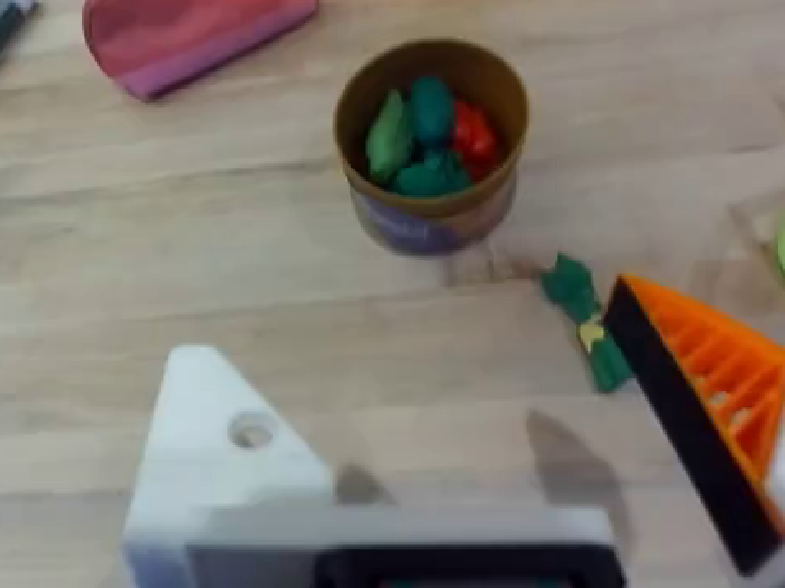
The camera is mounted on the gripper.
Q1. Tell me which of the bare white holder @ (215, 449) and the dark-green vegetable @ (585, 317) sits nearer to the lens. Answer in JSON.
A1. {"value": "bare white holder"}

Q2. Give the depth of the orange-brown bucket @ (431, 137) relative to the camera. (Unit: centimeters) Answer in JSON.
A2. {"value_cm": 47.6}

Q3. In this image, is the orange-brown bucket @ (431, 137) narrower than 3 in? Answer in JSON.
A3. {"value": false}

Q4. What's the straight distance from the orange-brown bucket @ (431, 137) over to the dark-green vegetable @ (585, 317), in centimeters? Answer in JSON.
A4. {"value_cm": 18.6}

